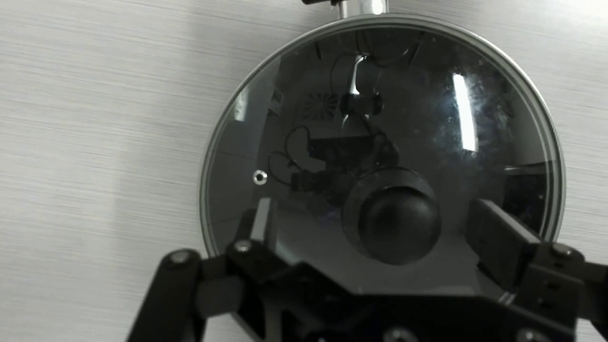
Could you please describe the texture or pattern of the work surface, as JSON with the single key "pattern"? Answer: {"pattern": "fine brushed streaks"}
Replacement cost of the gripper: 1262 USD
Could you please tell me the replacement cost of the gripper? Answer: 1262 USD
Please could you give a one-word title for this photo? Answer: Cookware
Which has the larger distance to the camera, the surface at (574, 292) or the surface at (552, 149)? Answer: surface at (552, 149)
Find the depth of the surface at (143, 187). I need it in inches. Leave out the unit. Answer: 14.0
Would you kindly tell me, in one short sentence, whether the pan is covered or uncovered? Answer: The pan is covered with a lid.
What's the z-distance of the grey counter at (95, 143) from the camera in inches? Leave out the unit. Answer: 13.6
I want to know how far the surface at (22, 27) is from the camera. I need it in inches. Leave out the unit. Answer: 12.8
